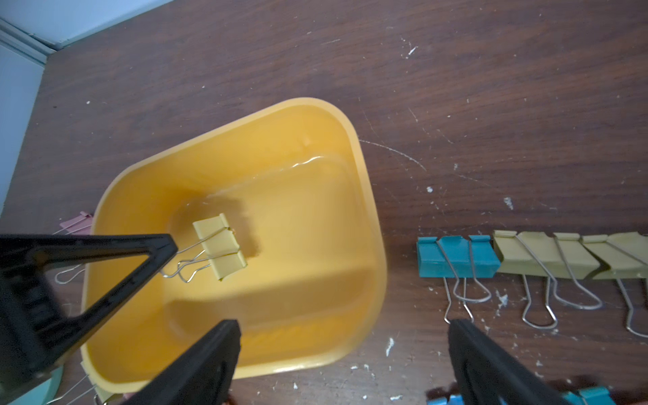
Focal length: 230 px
Query: To center the gripper on the blue clip @ [456, 255], go left or right?
Result: right
Query: For alignment with the pale yellow binder clip @ [220, 245], is a rightward move of the end effector required? Yes or no?
Result: no
Query: Is the blue clip @ [456, 255] beyond where the jaws end up after a 42 mm advance along their pointing direction? Yes or no?
Result: yes
